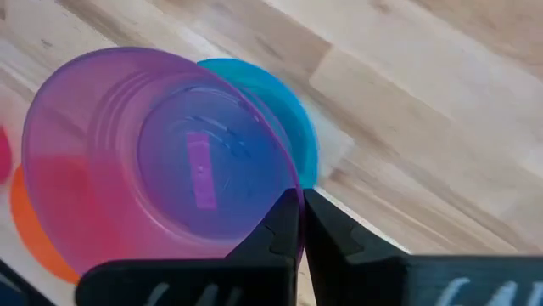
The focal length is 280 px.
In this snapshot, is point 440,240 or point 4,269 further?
point 4,269

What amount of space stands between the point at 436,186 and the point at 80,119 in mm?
210

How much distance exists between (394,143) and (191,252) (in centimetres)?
14.4

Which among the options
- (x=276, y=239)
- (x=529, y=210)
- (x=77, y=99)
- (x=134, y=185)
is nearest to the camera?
(x=276, y=239)

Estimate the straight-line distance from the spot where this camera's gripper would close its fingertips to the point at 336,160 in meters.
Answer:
0.097

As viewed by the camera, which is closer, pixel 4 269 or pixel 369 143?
pixel 369 143

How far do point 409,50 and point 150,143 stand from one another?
0.161 meters

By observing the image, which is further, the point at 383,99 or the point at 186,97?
the point at 383,99

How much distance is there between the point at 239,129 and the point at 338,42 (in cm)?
10.0

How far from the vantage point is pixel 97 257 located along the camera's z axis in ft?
0.430

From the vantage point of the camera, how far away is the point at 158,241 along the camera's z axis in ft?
0.461

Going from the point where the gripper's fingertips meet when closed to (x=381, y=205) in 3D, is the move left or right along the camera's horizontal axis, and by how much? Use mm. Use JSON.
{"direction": "right", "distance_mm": 65}

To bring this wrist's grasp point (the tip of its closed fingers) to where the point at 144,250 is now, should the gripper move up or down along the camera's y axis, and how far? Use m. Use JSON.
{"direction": "down", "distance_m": 0.030}

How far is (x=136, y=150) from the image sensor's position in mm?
136

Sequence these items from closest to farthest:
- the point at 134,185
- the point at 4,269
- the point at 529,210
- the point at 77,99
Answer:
1. the point at 77,99
2. the point at 134,185
3. the point at 529,210
4. the point at 4,269

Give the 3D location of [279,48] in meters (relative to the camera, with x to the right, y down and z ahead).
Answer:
(0.002, -0.074, 0.192)

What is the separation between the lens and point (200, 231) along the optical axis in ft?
0.467

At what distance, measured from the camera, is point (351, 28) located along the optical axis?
17.7cm

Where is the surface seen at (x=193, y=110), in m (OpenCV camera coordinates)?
(-0.039, -0.020, 0.128)

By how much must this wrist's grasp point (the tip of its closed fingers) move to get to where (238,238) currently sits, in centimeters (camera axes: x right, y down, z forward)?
(-3.0, 2.4, 3.0)

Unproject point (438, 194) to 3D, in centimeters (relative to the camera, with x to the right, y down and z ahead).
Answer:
(11.0, 2.7, 18.6)

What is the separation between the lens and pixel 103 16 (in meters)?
0.224

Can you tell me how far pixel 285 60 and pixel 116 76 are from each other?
0.365 feet

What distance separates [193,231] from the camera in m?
0.143

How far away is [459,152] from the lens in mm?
177

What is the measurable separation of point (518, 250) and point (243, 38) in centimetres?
23.5

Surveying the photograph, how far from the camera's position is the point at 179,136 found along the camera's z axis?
0.133 meters
